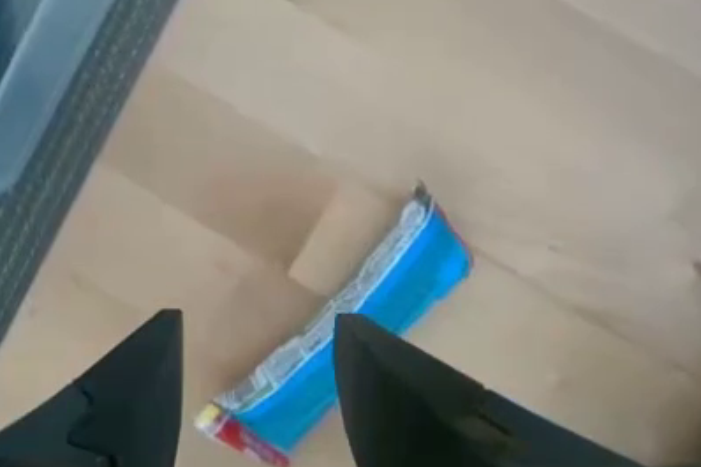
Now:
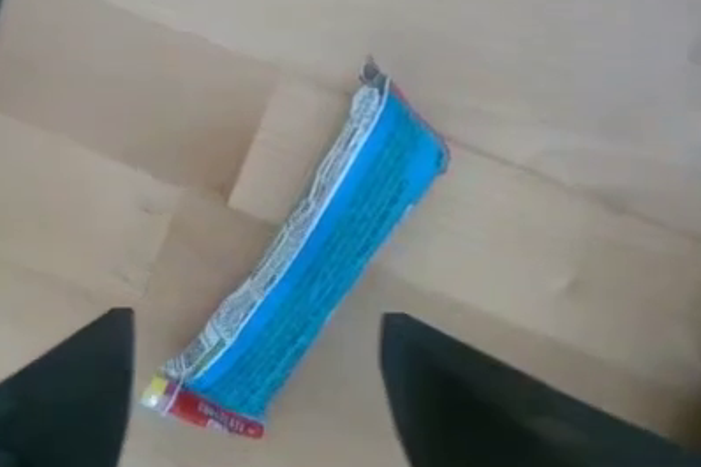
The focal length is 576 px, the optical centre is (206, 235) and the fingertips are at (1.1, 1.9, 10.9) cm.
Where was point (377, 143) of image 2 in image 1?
[419, 248]
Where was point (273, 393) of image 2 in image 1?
[303, 434]
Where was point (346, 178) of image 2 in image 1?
[391, 271]
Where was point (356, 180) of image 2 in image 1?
[399, 274]
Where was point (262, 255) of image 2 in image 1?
[310, 320]
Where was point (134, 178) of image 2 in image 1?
[215, 241]
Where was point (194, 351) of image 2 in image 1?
[244, 389]
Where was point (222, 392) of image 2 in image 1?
[263, 426]
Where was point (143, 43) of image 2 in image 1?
[240, 136]
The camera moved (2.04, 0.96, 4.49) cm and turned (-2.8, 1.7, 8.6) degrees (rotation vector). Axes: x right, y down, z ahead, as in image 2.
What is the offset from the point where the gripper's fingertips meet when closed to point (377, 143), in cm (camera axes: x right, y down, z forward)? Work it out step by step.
Same point in image 1: (419, 248)
Lens distortion: small
Without the rotation = (419, 248) rotated by (2.8, -1.7, -8.6) degrees = (398, 190)
Disparity in y = 190 - 143 = 47 px
Pixels from centre = 190 - 235 = -45 px
Depth = (focal length * move down - pixels from centre * move ahead) / disparity = (576 * 0.96 - (-45) * 4.49) / 47 = (552.96 - (-202.05)) / 47 = 755.01 / 47 = 16.1 cm
Right of the camera = (x - centre x) * depth / focal length = (377 - 206) * 16.1 / 576 = 4.8 cm
Down from the camera = (y - centre y) * depth / focal length = (143 - 235) * 16.1 / 576 = -2.6 cm
From the fingertips = (right, down, depth) - fingertips = (4.8, -2.6, 16.1) - (1.1, 1.9, 10.9) = (3.7, -4.5, 5.2) cm
Is that point where the fingertips would close? no
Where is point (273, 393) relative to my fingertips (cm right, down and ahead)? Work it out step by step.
Same point in image 1: (303, 434)
Lens distortion: small
Without the rotation = (303, 434) rotated by (2.8, -1.7, -8.6) degrees = (310, 387)
Disparity in x = 310 - 273 = 37 px
Pixels from centre = 310 - 206 = 104 px
Depth = (focal length * move right - pixels from centre * move ahead) / disparity = (576 * 2.04 - 104 * 4.49) / 37 = (1175.04 - 466.96) / 37 = 708.08 / 37 = 19.1 cm
Right of the camera = (x - centre x) * depth / focal length = (273 - 206) * 19.1 / 576 = 2.2 cm
Down from the camera = (y - centre y) * depth / focal length = (393 - 235) * 19.1 / 576 = 5.2 cm
From the fingertips = (right, down, depth) - fingertips = (2.2, 5.2, 19.1) - (1.1, 1.9, 10.9) = (1.1, 3.3, 8.2) cm
Is that point where the fingertips would close? no
